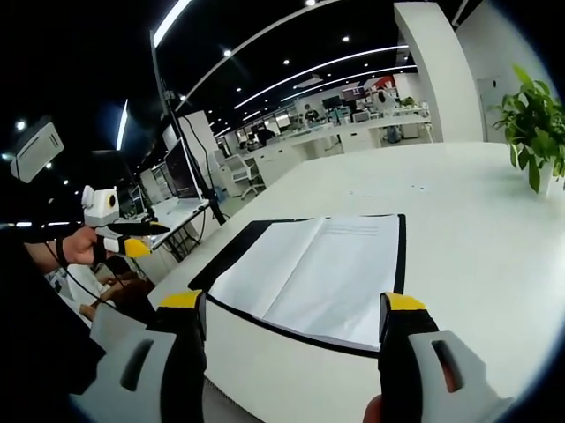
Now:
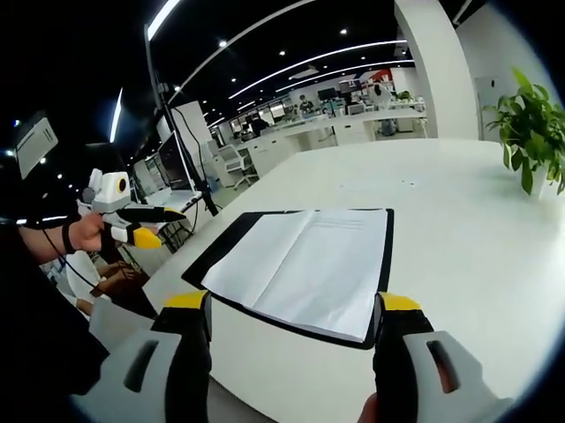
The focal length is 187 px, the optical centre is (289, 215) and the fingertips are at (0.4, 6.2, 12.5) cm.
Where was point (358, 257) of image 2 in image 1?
[372, 264]
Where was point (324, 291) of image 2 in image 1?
[338, 299]
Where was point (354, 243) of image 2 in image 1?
[367, 250]
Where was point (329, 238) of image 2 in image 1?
[342, 245]
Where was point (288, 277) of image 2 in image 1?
[299, 286]
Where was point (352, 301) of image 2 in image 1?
[368, 309]
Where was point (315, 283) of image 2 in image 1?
[329, 291]
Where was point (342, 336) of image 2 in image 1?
[357, 345]
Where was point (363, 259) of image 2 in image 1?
[377, 266]
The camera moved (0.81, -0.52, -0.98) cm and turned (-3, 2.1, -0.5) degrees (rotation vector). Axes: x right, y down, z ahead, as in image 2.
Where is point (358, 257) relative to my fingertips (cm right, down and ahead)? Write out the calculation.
Same point in image 1: (372, 264)
Lens distortion: small
Corrected for the turn = (372, 264) rotated by (3, -2.1, 0.5) degrees = (363, 254)
Disparity in x = 363 − 358 = 5 px, too small to triangulate
Depth ≈ 30.6 cm
Right of the camera ≈ 12.1 cm
Down from the camera ≈ 7.4 cm
From the fingertips = (right, down, depth) − fingertips = (12.1, 7.4, 30.6) − (0.4, 6.2, 12.5) = (11.7, 1.2, 18.1) cm
Between the fingers? no
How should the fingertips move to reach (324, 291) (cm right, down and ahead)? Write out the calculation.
Same point in image 1: (338, 299)
Lens distortion: small
Corrected for the turn = (338, 299) rotated by (3, -2.1, 0.5) degrees = (329, 287)
Disparity in x = 329 − 324 = 5 px, too small to triangulate
Depth ≈ 27.1 cm
Right of the camera ≈ 5.4 cm
Down from the camera ≈ 11.8 cm
From the fingertips = (right, down, depth) − fingertips = (5.4, 11.8, 27.1) − (0.4, 6.2, 12.5) = (5.0, 5.6, 14.6) cm
Between the fingers? no
